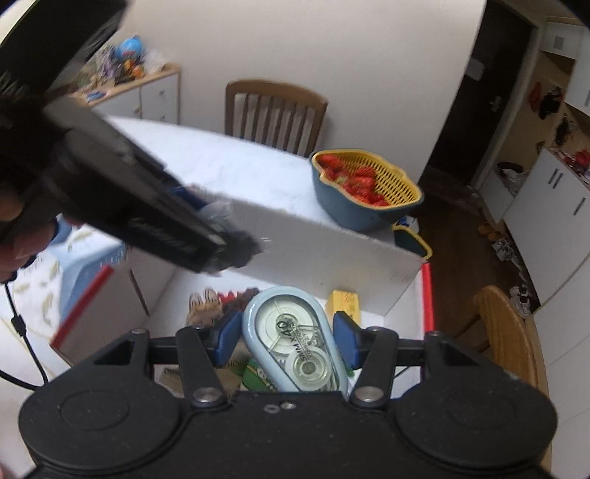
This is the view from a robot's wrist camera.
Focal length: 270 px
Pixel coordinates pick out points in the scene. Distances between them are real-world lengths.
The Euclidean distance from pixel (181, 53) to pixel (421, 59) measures 1123 mm.
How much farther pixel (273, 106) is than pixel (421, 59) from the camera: 286 mm.
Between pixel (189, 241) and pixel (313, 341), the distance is 81 mm.
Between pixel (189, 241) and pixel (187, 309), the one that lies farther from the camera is pixel (187, 309).
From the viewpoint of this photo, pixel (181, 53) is 1029 mm away.
